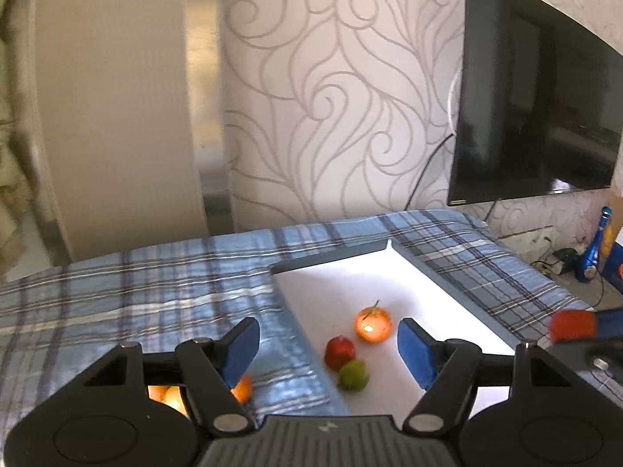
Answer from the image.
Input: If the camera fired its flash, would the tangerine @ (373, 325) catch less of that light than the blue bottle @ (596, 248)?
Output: No
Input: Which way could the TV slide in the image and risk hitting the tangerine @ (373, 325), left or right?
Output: Left
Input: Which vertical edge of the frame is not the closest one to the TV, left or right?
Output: Left
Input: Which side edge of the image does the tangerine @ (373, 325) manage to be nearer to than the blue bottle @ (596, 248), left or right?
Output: Left
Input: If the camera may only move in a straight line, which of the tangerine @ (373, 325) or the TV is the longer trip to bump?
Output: The TV
